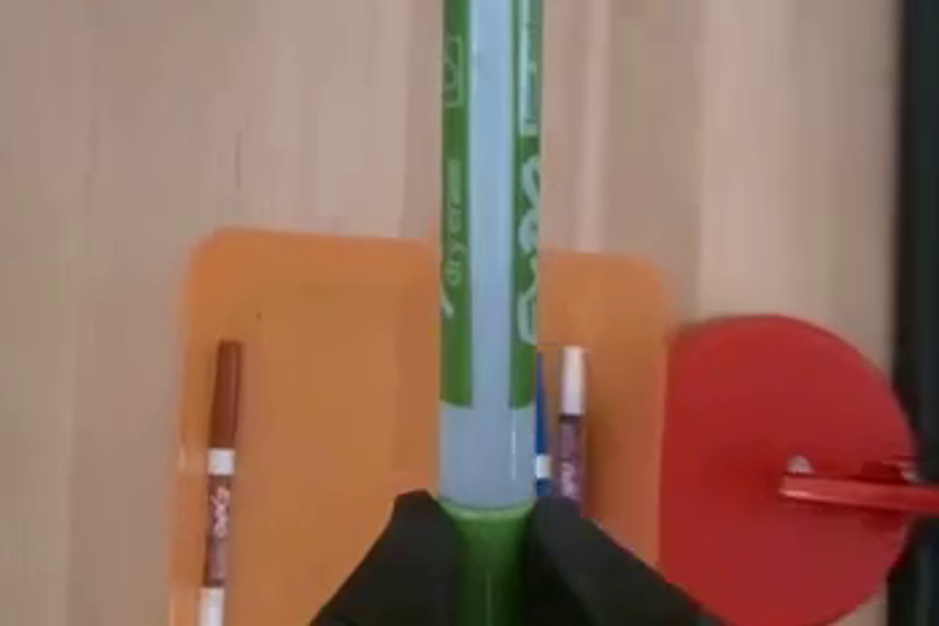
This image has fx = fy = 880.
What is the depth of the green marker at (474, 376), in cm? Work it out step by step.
True size ~ 1.0 cm
Opposite edges: (442, 376), (534, 378)
Size in the image = sqrt((534 - 442)**2 + (378 - 376)**2) = 92 px
Depth = focal length * true size / size in the image = 880 * 1.0 / 92 = 9.6 cm
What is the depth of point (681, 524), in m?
0.380
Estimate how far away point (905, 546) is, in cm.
40.3
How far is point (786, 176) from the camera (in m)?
0.412
